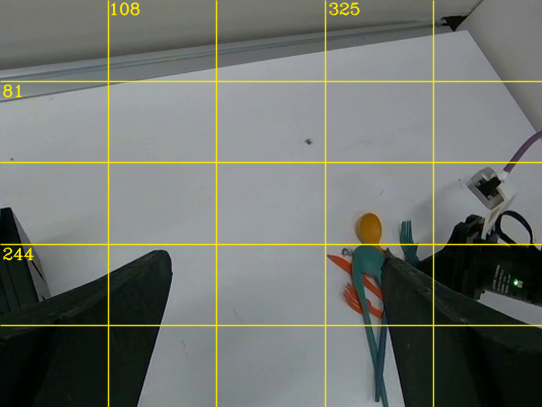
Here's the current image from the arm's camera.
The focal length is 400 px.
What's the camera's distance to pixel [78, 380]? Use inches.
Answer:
3.5
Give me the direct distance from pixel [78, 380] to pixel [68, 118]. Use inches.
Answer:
17.3
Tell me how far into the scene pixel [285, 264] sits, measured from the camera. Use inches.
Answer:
19.0
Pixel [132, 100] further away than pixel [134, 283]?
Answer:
Yes.
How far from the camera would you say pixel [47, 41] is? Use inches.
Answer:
18.6
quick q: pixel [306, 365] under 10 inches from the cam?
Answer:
No.
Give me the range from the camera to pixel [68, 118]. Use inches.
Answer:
18.2
